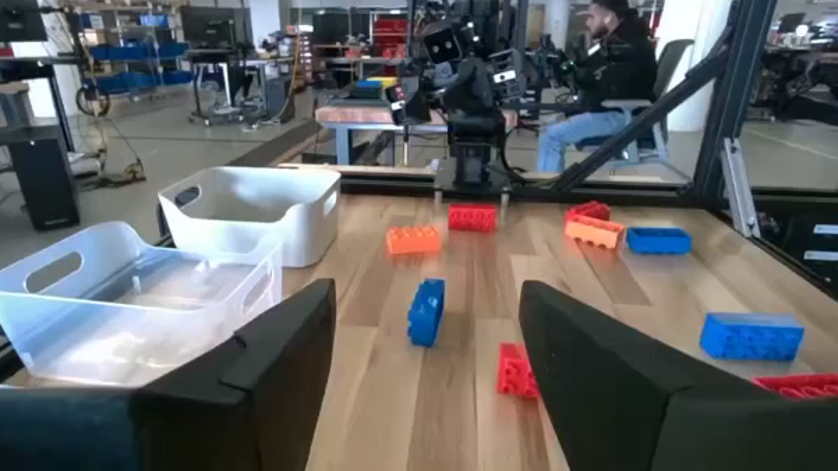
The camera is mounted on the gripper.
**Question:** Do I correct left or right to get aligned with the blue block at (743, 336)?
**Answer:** right

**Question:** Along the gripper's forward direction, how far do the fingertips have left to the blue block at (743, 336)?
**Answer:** 207 mm

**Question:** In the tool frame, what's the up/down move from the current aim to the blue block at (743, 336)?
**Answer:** 149 mm down

